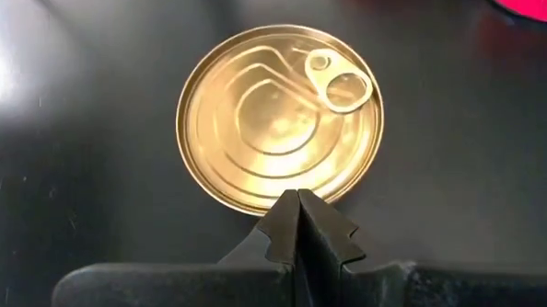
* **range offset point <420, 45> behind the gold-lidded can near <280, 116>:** 4.4 cm
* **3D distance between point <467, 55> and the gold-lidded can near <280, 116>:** 11.0 cm
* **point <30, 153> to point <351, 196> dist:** 17.1 cm
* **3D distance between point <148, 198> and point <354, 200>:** 9.9 cm
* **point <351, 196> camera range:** 13.7 cm
